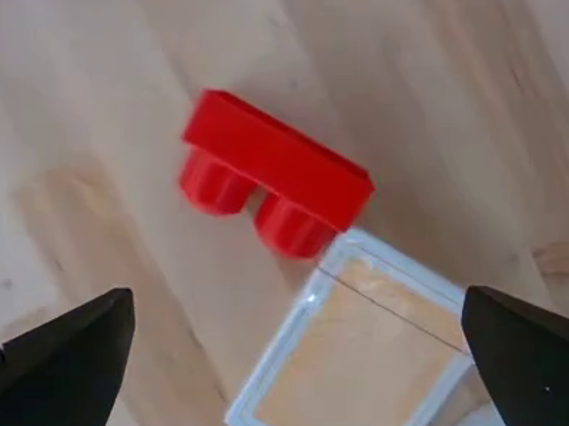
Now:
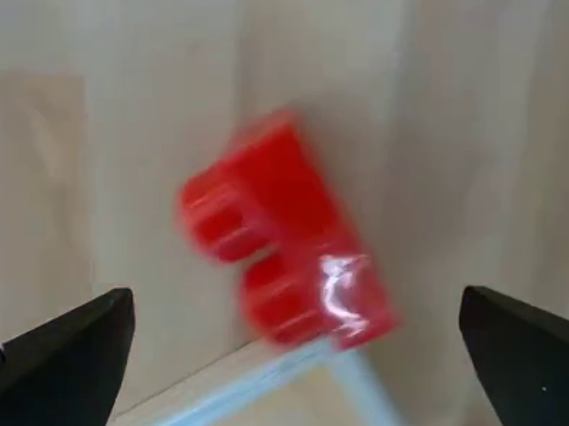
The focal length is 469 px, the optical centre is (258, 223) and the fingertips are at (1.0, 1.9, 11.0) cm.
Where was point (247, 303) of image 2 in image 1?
[267, 239]
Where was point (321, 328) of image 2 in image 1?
[331, 229]
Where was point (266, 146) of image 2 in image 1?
[202, 108]
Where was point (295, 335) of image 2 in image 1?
[313, 246]
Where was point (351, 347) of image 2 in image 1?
[349, 226]
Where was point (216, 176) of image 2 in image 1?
[193, 156]
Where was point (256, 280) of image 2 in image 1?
[263, 217]
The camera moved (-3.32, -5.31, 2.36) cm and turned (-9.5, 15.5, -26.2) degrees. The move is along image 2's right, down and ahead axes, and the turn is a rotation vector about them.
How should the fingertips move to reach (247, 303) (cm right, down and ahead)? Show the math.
In image 1: (267, 239)
Lens distortion: small
With the camera's turn undone = (267, 239) rotated by (9.5, -15.5, 26.2) degrees = (151, 135)
Disparity in y = 135 − 303 = -168 px
Pixels from centre = 135 − 223 = -88 px
Depth = (focal length × move down − pixels from centre × move ahead) / disparity = (469 × (-5.31) − (-88) × 2.36) / (-168) = (-2490.39 − (-207.68)) / (-168) = -2282.71 / (-168) = 13.6 cm
Right of the camera = (x − centre x) × depth / focal length = (247 − 258) × 13.6 / 469 = -0.3 cm
Down from the camera = (y − centre y) × depth / focal length = (303 − 223) × 13.6 / 469 = 2.3 cm
From the fingertips = (right, down, depth) − fingertips = (-0.3, 2.3, 13.6) − (1.0, 1.9, 11.0) = (-1.3, 0.4, 2.6) cm
If I closed now, would that point be between the fingertips? no
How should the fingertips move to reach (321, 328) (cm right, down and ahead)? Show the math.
In image 1: (331, 229)
Lens distortion: small
With the camera's turn undone = (331, 229) rotated by (9.5, -15.5, 26.2) degrees = (215, 156)
Disparity in y = 156 − 328 = -172 px
Pixels from centre = 156 − 223 = -67 px
Depth = (focal length × move down − pixels from centre × move ahead) / disparity = (469 × (-5.31) − (-67) × 2.36) / (-172) = (-2490.39 − (-158.12)) / (-172) = -2332.27 / (-172) = 13.6 cm
Right of the camera = (x − centre x) × depth / focal length = (321 − 258) × 13.6 / 469 = 1.8 cm
Down from the camera = (y − centre y) × depth / focal length = (328 − 223) × 13.6 / 469 = 3.0 cm
From the fingertips = (right, down, depth) − fingertips = (1.8, 3.0, 13.6) − (1.0, 1.9, 11.0) = (0.8, 1.1, 2.6) cm
If I closed now, would that point be between the fingertips? no
